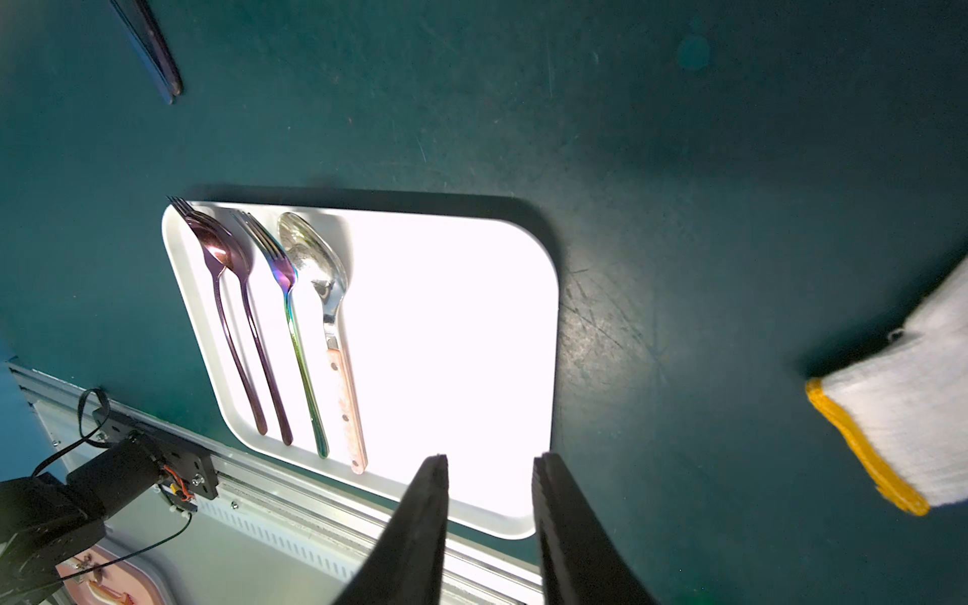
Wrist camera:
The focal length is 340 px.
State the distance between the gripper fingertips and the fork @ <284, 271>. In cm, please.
About 21.9 centimetres

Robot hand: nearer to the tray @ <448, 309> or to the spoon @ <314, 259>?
The tray

